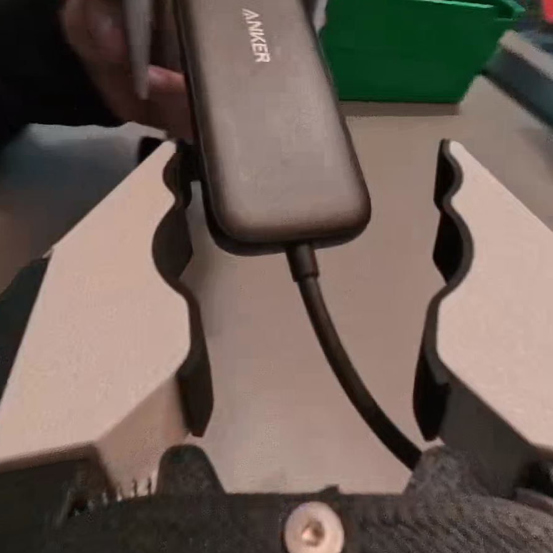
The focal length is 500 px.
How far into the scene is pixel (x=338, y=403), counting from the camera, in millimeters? The camera is 242 mm from pixel (x=338, y=403).
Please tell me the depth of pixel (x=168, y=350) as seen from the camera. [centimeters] It's 8 cm away.
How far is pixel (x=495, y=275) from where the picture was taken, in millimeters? 84 mm, roughly.
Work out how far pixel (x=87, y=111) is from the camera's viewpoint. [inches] Somewhere near 10 in.
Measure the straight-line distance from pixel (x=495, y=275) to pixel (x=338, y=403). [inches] Just about 7 in.
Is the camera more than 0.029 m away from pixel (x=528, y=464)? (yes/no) Yes.
